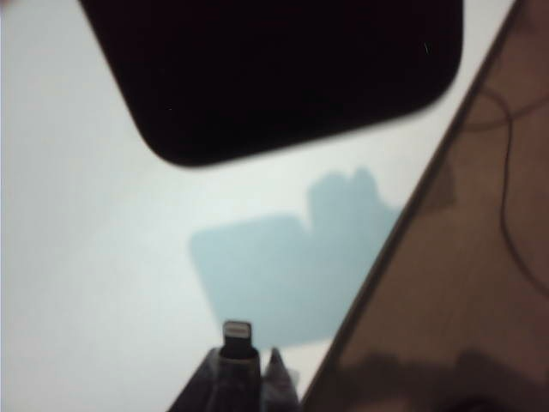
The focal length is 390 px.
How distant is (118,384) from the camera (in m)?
0.277

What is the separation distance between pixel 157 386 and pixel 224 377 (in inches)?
8.47

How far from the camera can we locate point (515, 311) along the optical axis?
1.246m

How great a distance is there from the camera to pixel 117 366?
0.283 m

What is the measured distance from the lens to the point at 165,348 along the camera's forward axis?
28.6cm

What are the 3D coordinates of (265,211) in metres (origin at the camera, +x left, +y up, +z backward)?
(0.014, -0.004, -0.331)

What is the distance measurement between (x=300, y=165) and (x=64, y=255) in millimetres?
217

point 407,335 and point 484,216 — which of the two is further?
point 484,216

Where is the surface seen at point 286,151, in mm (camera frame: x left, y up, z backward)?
(-4, 51, -359)

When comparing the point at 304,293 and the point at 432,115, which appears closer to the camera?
the point at 304,293

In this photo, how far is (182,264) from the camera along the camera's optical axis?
0.317 m

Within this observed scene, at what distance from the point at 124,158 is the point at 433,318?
3.832 ft

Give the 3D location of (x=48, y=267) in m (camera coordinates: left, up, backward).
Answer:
(0.197, -0.051, -0.330)

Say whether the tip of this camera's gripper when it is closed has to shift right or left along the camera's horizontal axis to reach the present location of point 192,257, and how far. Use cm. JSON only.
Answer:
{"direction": "left", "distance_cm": 6.4}

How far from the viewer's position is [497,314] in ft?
4.095

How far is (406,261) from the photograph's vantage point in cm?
137.0

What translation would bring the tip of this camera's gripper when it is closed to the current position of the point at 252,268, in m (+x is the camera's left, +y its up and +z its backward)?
(0.014, -0.010, -0.213)

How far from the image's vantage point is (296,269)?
11.96 inches

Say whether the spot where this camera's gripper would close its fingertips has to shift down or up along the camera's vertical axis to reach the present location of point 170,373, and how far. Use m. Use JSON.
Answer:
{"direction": "down", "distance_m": 0.080}

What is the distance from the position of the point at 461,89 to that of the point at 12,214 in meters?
0.433

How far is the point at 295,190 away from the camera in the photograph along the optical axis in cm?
33.7

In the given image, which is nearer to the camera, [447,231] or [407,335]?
[407,335]

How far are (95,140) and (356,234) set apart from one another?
275mm

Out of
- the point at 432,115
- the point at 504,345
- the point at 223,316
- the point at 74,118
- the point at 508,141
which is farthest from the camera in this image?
the point at 508,141

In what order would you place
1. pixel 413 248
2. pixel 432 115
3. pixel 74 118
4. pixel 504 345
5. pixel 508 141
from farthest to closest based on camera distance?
pixel 508 141
pixel 413 248
pixel 504 345
pixel 74 118
pixel 432 115

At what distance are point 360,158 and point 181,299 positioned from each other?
0.192 m

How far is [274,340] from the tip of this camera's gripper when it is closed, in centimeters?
19.4
